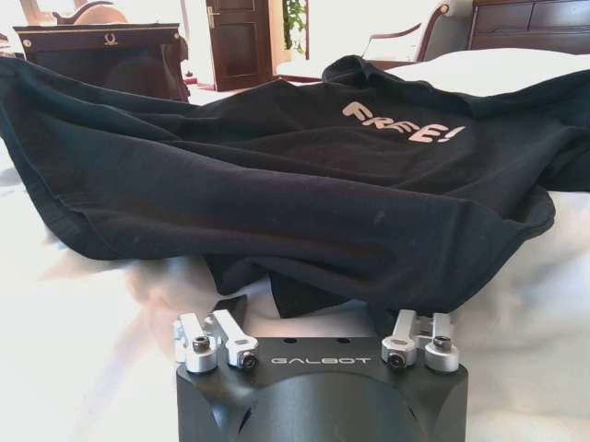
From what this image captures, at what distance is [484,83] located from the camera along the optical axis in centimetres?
74.0

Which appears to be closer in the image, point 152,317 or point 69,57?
point 152,317

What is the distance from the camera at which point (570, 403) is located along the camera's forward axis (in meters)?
0.144

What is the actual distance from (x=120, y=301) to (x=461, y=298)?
0.179 meters

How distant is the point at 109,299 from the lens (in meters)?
0.198

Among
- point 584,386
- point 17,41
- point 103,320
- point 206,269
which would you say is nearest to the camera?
point 584,386

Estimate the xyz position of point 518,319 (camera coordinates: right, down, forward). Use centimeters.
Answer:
(12.0, 5.0, 18.8)

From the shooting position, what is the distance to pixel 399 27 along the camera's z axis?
3.484m

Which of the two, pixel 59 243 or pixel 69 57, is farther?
pixel 69 57

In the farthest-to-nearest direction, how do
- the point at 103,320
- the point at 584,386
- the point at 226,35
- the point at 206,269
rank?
the point at 226,35, the point at 206,269, the point at 103,320, the point at 584,386

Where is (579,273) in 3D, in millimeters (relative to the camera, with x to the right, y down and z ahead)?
(173, 30, 213)

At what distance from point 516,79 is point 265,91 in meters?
0.617

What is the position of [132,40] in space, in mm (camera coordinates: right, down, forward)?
(-1253, -1462, 2856)

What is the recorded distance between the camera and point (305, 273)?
0.665ft

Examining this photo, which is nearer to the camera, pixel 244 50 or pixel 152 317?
pixel 152 317

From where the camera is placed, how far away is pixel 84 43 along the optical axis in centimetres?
262.0

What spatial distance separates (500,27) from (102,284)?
3.131 m

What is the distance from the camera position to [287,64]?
3.822m

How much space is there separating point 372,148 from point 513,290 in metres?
0.234

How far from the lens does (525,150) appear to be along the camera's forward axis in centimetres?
36.6

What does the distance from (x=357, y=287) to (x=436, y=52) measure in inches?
122.71

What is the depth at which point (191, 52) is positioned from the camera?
481.7cm

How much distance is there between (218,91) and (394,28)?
2261 mm
